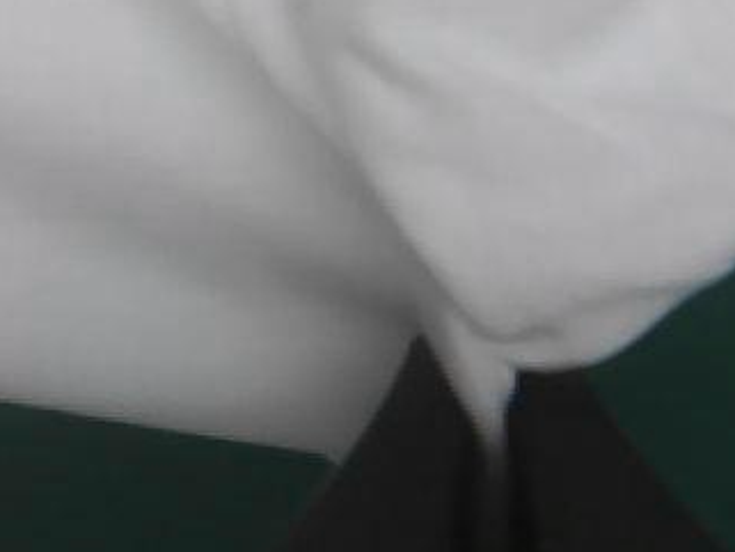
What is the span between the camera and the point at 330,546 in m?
0.083

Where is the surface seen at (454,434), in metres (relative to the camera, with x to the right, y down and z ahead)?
(0.007, 0.013, 0.099)

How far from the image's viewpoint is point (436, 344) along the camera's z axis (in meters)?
0.115

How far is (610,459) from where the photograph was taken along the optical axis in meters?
0.093

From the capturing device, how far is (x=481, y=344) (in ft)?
0.374

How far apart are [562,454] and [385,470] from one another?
1.4 centimetres

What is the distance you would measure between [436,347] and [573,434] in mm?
22

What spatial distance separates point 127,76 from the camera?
12.8cm

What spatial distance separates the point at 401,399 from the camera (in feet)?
0.341

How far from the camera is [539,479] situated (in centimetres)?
9.1

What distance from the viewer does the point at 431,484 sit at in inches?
3.57

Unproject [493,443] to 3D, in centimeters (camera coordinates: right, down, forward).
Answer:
(1.2, 1.5, 10.8)

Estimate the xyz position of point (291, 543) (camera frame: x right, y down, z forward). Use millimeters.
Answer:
(-5, 18, 84)

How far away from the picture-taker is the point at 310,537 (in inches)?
3.33
